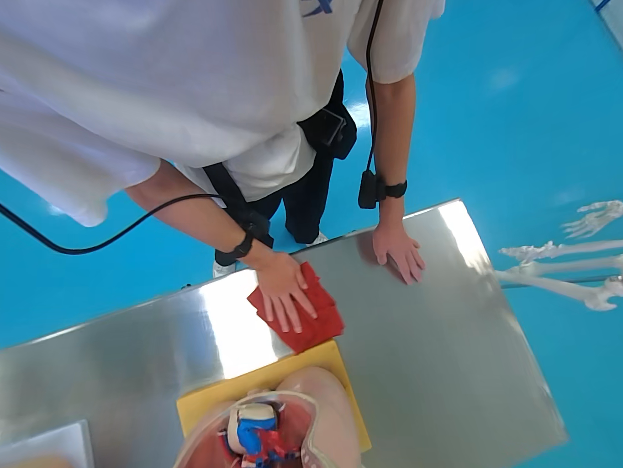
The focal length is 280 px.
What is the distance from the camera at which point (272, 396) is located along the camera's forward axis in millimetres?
494

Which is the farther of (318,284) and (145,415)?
(145,415)

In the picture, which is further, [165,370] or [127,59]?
[165,370]

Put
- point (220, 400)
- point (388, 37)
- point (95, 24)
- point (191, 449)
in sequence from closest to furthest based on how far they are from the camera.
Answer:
point (95, 24) < point (388, 37) < point (191, 449) < point (220, 400)

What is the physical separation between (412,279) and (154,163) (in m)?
0.559

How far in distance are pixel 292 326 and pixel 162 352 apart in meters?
0.853

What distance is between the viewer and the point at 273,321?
25.00 inches

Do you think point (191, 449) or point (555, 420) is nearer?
point (191, 449)

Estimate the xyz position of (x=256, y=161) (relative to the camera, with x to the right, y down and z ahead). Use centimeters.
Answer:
(-9.1, -11.9, 45.7)

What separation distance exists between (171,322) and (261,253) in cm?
102.6

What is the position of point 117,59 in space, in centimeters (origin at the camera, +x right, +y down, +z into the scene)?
(-15.3, -13.8, 22.0)

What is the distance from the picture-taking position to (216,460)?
429mm

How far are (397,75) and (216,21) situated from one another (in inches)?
10.13

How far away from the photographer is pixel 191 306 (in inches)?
57.98

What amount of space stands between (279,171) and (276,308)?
1.032 ft

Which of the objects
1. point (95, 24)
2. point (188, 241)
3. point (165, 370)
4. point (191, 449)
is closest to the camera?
point (95, 24)

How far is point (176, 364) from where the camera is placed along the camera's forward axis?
118.7 cm

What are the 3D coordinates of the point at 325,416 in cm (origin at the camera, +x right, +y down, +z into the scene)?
(2.0, 25.5, 39.0)

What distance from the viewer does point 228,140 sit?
34.8 centimetres

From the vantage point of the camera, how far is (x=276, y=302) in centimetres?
62.5

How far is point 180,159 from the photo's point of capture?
0.326 m

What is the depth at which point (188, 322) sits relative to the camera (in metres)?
1.391

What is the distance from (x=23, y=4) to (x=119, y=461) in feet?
3.568
